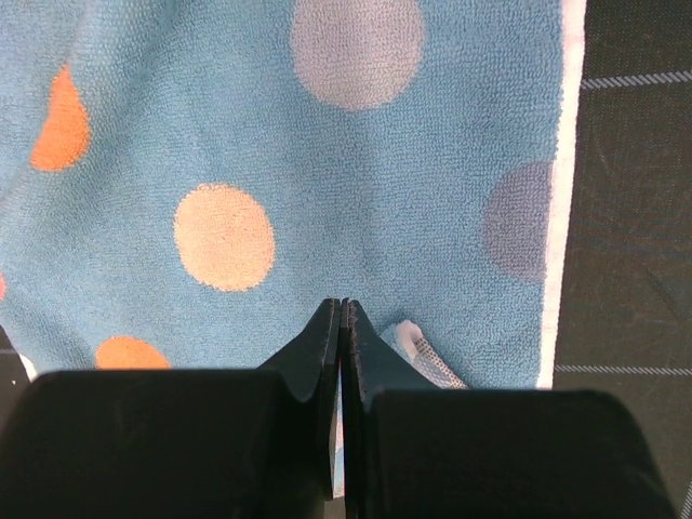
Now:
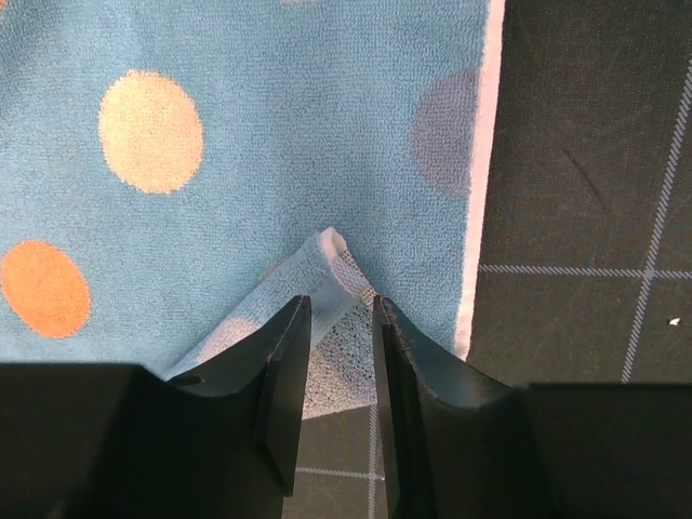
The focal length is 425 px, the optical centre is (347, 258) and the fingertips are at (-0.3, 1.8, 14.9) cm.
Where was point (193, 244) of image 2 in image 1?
[272, 334]
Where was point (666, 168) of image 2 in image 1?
out of view
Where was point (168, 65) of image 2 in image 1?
[236, 176]
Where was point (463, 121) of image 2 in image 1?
[537, 212]
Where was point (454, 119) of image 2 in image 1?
[527, 210]
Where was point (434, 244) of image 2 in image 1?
[510, 325]
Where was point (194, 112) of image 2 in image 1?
[264, 218]
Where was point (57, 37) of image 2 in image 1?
[129, 160]
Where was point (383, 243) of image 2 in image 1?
[458, 326]
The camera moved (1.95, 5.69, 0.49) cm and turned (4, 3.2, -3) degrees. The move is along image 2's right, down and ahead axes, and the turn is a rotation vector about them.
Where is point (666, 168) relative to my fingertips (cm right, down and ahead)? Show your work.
Same point in image 1: out of view, so can't triangulate
Estimated depth: about 15.0 cm
Right of the camera: about 11.4 cm
Down from the camera: about -3.3 cm
Offset = (right, down, depth) - fingertips = (11.4, -3.3, 15.0) - (-0.3, 1.8, 14.9) = (11.7, -5.1, 0.1) cm
Between the fingers? no
